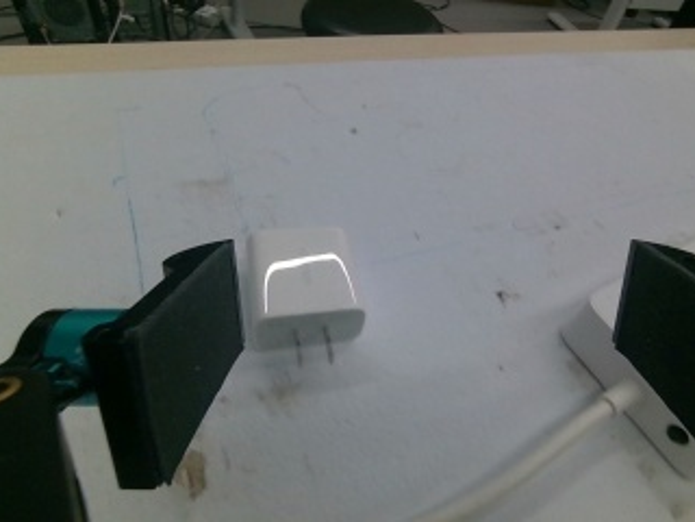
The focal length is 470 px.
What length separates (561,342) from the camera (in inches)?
9.12

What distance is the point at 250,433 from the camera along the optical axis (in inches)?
7.42

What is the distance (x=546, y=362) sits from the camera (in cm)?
22.3

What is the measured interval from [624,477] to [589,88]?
359 millimetres

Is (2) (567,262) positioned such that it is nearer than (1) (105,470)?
No

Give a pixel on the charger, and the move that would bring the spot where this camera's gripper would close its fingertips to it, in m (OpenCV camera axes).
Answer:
[307, 286], offset (-0.036, 0.003, 0.090)

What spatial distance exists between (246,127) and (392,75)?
14.0 cm

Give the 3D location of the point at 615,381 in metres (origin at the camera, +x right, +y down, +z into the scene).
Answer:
(0.124, 0.056, 0.208)

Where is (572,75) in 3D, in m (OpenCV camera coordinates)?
(0.215, -0.178, 0.433)

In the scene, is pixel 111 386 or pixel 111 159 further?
pixel 111 159

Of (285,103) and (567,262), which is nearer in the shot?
(567,262)

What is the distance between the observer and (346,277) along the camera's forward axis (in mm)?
208

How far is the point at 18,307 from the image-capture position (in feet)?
0.700

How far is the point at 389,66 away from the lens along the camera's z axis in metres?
0.395

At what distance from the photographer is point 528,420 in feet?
0.667

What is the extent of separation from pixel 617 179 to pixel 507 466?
242 mm

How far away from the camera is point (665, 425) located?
0.627 feet

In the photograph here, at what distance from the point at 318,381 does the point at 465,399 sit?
2.60 inches
